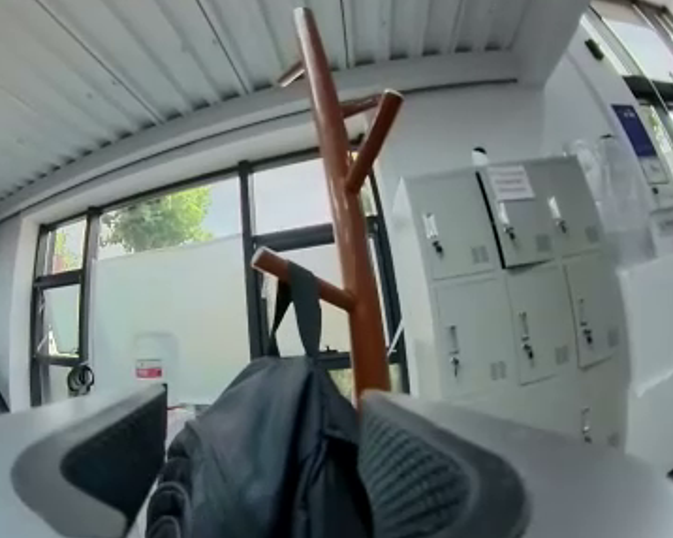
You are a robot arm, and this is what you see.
Q1. In this picture, how far from the camera is point (328, 350)?
A1. 185 cm

Q2. Camera-to-point (215, 360) range?
A2. 185 cm

Q3. i need the depth for point (279, 38)
A3. 143 cm

Q4. Guess how far point (286, 269) is from the lens.
A4. 22 cm

Q5. how far apart point (328, 350) and point (275, 12)
A5. 210 cm

